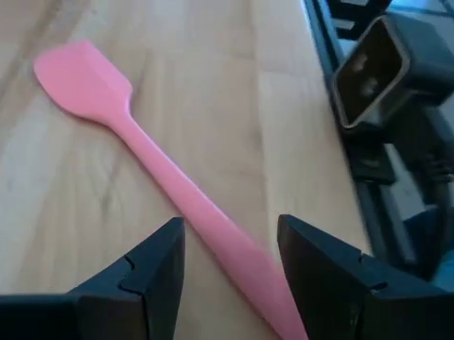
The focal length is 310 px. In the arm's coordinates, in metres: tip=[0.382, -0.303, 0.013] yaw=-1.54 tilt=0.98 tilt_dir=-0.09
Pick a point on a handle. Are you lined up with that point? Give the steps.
Handle: at (208, 222)
Where the gripper would land, going straight down: (218, 245)
Gap right in the picture ≈ -0.004 m
Gap up in the picture ≈ 0.010 m
Picture right, in the arm's axes = (cos(yaw), sin(yaw)) = (cos(-1.54), sin(-1.54)) = (0.031, -1.000)
Picture up, in the arm's axes = (-sin(yaw), cos(yaw)) = (1.000, 0.031)
Move = gap right × picture right + gap up × picture up = -0.004 × (0.031, -1.000) + 0.010 × (1.000, 0.031) = (0.010, 0.004) m
Target = tip + move = (0.382, -0.303) + (0.010, 0.004) = (0.392, -0.299) m
Distance to move = √(0.010² + 0.004²) = 0.011 m
Lined up (within 0.02 m)? 0.011 < 0.02, so yes
